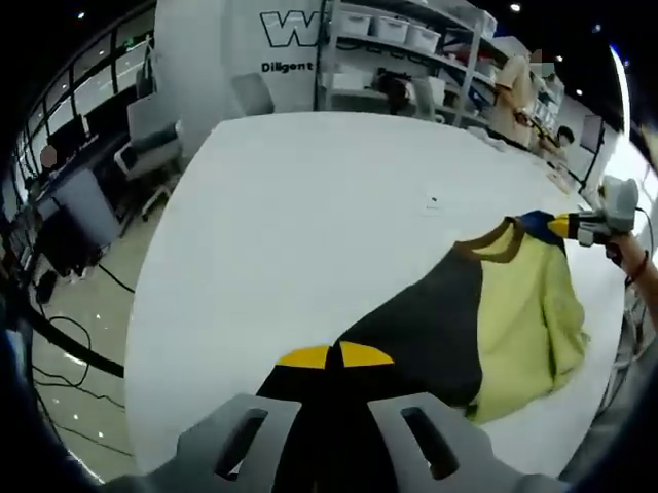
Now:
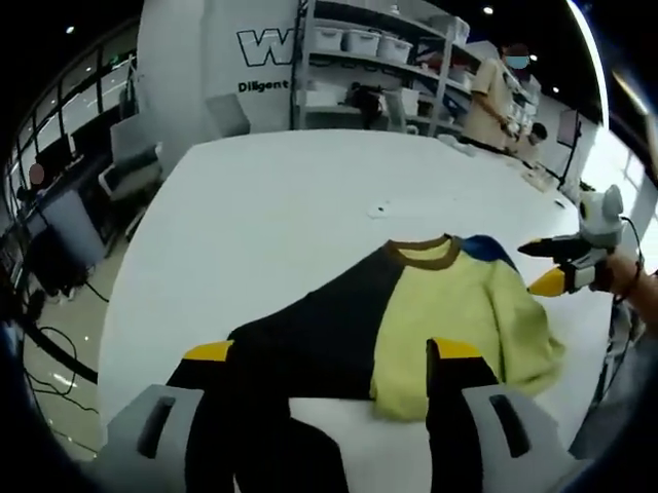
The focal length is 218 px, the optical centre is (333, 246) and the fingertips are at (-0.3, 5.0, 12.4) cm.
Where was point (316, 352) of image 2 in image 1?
[419, 360]
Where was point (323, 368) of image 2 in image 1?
[426, 376]
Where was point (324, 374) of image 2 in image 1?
[427, 382]
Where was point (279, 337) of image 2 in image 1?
[383, 340]
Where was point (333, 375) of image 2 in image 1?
[436, 382]
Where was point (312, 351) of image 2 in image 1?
[415, 360]
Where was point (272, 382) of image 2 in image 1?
[371, 390]
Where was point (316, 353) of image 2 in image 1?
[419, 361]
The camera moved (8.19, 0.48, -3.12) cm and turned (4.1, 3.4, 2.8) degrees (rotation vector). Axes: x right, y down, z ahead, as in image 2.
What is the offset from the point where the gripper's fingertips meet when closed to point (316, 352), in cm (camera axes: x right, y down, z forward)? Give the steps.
In image 1: (419, 360)
Lens distortion: too large to triangulate
Depth ≈ 18.4 cm
Right of the camera ≈ -1.6 cm
Down from the camera ≈ 9.9 cm
Offset = (right, down, depth) - fingertips = (-1.6, 9.9, 18.4) - (-0.3, 5.0, 12.4) = (-1.3, 4.9, 6.0) cm
Would the fingertips close on that exact spot? no
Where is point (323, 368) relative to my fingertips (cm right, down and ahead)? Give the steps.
In image 1: (426, 376)
Lens distortion: too large to triangulate
Depth ≈ 17.6 cm
Right of the camera ≈ -0.9 cm
Down from the camera ≈ 11.1 cm
Offset = (right, down, depth) - fingertips = (-0.9, 11.1, 17.6) - (-0.3, 5.0, 12.4) = (-0.6, 6.1, 5.2) cm
Would the fingertips close on that exact spot? no
